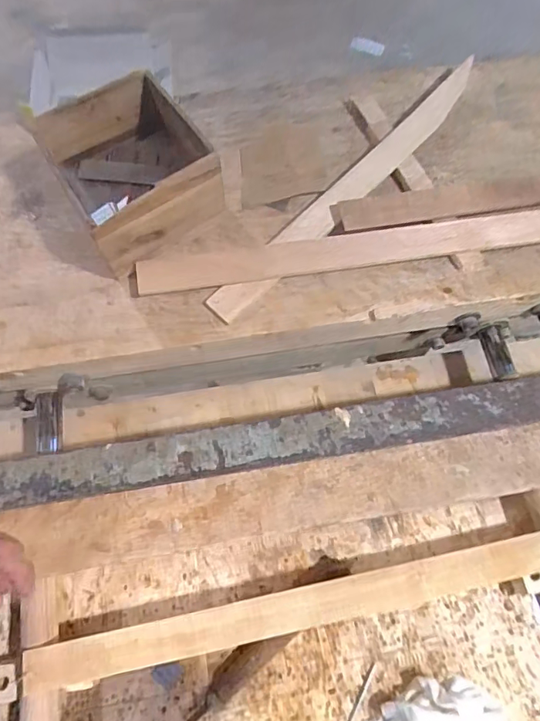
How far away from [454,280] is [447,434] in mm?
152

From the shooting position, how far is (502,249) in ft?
1.619

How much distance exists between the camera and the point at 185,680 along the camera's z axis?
472 mm

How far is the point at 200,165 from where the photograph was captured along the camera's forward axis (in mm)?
425

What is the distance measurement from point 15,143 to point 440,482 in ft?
1.881

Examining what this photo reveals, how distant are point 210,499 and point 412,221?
330mm

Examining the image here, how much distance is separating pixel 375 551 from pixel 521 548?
14.0 cm

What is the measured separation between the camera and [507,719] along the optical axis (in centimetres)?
46.7

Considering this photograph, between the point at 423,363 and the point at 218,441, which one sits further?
the point at 423,363

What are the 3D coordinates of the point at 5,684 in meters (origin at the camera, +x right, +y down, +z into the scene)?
(-0.240, 0.293, 0.446)

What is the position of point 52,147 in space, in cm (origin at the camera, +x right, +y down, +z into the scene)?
(-21.1, -20.6, 47.6)

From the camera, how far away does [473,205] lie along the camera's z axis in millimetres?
500

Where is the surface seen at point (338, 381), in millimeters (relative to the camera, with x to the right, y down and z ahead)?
(80, 25, 577)

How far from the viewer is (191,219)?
0.470 m

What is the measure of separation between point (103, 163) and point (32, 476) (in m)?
0.315

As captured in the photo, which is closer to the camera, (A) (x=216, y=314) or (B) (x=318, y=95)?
(A) (x=216, y=314)

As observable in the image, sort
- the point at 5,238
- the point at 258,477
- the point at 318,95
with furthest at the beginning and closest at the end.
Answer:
the point at 318,95 > the point at 5,238 > the point at 258,477

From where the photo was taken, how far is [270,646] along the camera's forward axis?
0.468 metres

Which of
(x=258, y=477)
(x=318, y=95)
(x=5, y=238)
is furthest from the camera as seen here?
(x=318, y=95)

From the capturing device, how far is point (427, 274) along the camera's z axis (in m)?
0.492

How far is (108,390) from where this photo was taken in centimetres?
56.4

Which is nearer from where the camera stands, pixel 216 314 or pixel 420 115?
pixel 216 314

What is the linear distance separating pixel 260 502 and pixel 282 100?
0.434 m
